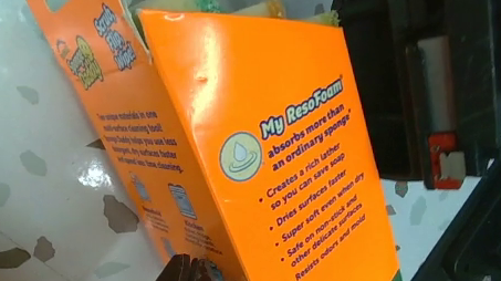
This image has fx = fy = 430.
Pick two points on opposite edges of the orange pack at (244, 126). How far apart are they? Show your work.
Physical size ≈ 9.0 cm
Opposite edges: (127, 188), (351, 70)
Size in the image = sqrt((351 - 127)^2 + (188 - 70)^2) = 253 px
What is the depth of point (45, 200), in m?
0.171
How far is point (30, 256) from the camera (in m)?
0.172
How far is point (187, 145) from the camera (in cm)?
11.1
